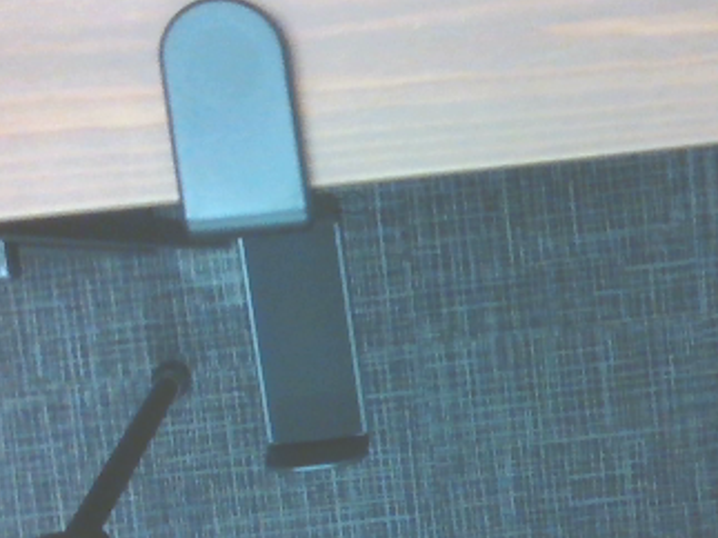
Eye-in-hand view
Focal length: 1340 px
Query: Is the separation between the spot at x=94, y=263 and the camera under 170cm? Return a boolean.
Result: True
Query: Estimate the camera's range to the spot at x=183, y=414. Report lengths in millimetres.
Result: 1223mm.
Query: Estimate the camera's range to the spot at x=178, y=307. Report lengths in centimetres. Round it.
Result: 122cm.
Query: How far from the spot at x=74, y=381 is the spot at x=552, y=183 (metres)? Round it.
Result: 0.46m.
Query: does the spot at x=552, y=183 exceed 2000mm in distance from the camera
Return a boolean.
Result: False
